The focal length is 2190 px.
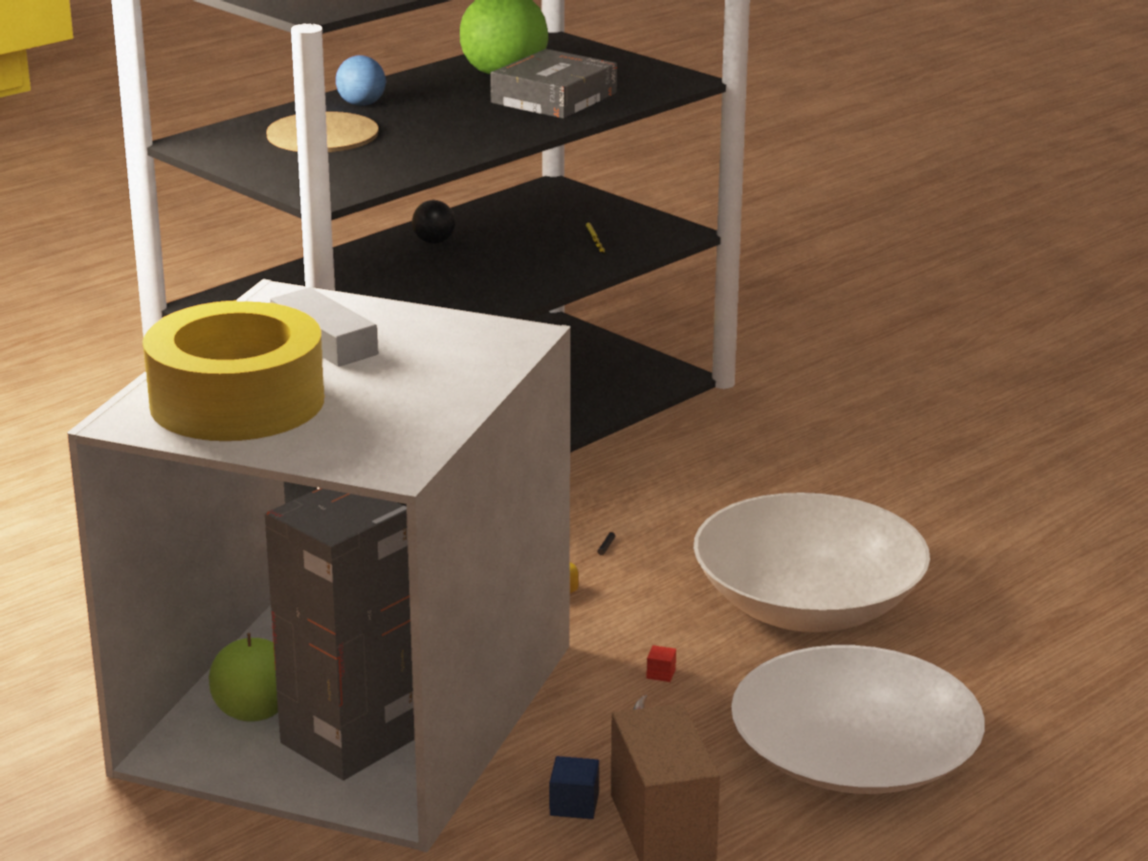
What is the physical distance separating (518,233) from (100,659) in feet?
2.286

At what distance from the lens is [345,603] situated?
145.5cm

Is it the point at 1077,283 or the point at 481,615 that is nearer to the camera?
the point at 481,615

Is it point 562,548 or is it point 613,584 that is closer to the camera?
point 562,548

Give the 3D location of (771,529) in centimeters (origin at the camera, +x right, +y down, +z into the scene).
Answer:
(16.1, 8.1, 178.9)

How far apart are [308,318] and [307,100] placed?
0.756 ft

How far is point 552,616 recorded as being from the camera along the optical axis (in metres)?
1.626

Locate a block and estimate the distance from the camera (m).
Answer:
[574,787], 1.472 m

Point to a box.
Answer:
(664, 784)

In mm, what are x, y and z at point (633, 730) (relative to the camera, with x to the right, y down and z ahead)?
(40, 200, 1458)

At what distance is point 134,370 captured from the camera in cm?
212.1

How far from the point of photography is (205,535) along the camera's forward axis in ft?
5.238

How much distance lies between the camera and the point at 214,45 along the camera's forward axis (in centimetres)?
308.4

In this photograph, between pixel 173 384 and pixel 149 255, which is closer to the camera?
pixel 173 384

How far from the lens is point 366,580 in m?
1.464

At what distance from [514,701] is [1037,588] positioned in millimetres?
459

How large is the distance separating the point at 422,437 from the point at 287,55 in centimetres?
174.6

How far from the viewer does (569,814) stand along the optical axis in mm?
1483

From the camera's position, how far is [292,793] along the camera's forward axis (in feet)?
4.917
